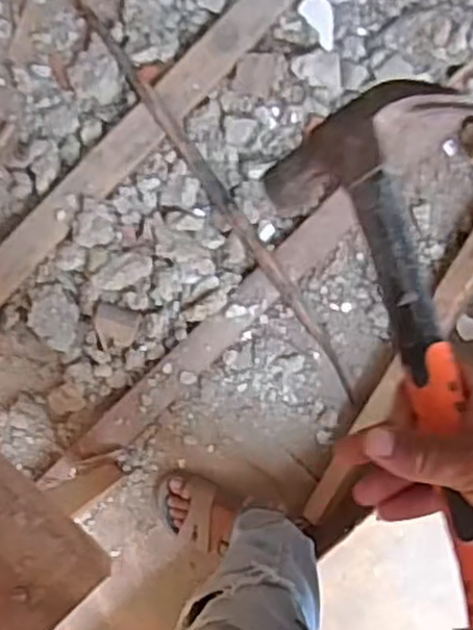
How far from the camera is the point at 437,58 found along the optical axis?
1230 mm

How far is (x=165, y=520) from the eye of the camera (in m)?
1.156

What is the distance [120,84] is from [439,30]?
0.480 m

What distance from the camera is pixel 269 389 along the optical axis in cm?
119.7

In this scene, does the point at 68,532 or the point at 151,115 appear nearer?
the point at 68,532

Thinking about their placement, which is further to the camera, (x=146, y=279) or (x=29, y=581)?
(x=146, y=279)

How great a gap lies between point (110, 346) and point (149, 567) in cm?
35.5

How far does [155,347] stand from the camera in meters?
1.190

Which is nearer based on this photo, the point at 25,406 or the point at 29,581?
the point at 29,581

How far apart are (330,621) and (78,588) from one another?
2.608 ft

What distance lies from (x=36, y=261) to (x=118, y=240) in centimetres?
12.7

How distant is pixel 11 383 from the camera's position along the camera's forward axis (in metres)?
1.198

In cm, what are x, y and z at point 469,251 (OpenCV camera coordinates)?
(34.8, -9.0, 119.4)

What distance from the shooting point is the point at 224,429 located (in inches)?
46.97

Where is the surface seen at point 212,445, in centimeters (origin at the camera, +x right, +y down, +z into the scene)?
(-3.9, 20.6, 119.3)

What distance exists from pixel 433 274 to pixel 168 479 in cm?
52.2

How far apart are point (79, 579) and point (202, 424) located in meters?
0.874

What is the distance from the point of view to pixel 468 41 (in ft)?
4.033

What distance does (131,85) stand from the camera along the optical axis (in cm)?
121.9

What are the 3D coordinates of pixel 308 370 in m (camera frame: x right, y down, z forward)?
(0.113, 0.088, 1.209)

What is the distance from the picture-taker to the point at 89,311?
1.175m
